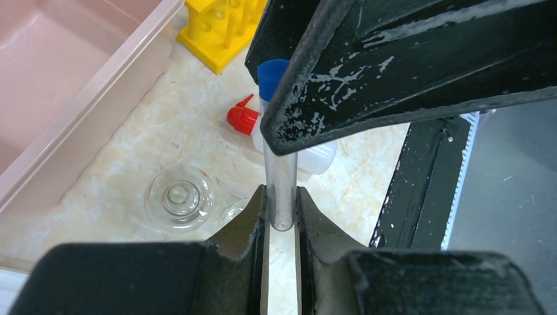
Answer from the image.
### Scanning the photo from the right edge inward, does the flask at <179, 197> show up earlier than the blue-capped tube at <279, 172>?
no

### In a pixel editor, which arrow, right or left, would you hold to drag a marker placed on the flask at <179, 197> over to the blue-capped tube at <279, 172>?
right

